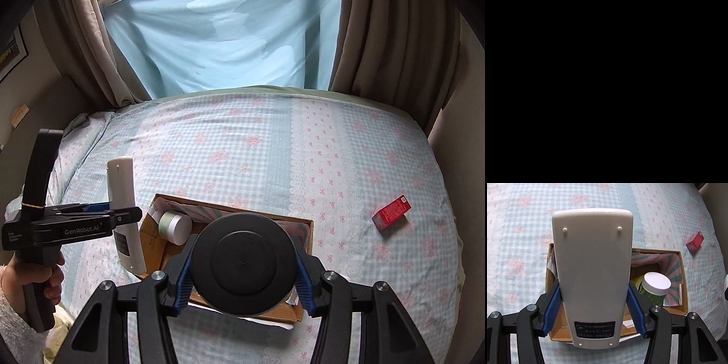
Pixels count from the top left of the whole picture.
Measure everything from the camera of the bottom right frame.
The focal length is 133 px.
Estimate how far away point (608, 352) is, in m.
0.28
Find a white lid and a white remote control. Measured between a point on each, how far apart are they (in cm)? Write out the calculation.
White lid: pixel (655, 283), depth ≈ 27.5 cm
White remote control: pixel (592, 268), depth ≈ 10.0 cm
Gap across the image ≈ 15.5 cm
Depth gap = 27.5 - 10.0 = 17.5 cm
Distance = sqrt(gap across the image^2 + depth gap^2) = sqrt(15.5^2 + 17.5^2) = 23.4 cm
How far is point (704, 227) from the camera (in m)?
0.51
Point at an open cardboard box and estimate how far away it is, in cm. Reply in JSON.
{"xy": [681, 268], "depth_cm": 29.2}
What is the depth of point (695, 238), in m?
0.41
